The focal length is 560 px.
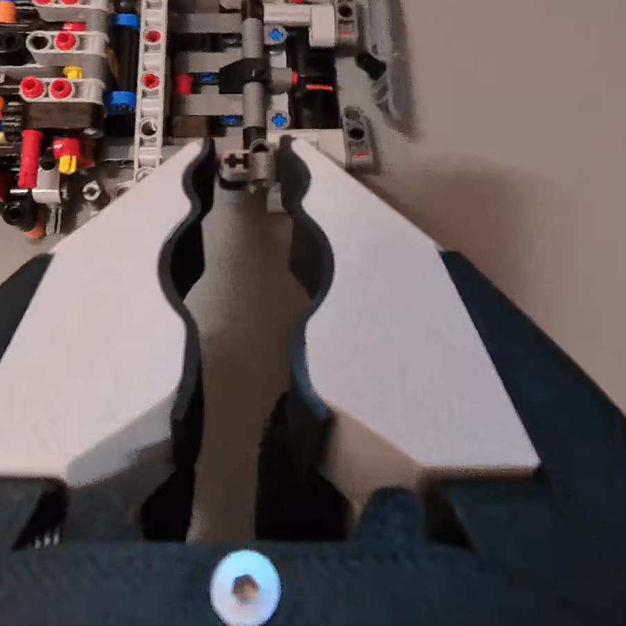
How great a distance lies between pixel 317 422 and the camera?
0.074 meters

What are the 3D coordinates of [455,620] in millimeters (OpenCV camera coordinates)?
(11, 24, 55)

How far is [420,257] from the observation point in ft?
0.313

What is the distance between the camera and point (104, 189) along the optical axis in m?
0.163

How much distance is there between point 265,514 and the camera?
0.175 m

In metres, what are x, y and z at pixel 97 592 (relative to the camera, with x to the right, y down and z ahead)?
(-0.019, 0.023, 0.053)

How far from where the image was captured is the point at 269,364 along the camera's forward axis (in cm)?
18.0

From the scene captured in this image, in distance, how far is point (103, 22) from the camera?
0.490ft

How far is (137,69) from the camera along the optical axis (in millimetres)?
159

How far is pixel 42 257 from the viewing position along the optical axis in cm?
8.9

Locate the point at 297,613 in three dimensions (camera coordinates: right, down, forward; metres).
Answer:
(-0.002, 0.024, 0.054)

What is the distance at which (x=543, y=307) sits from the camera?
0.642 feet
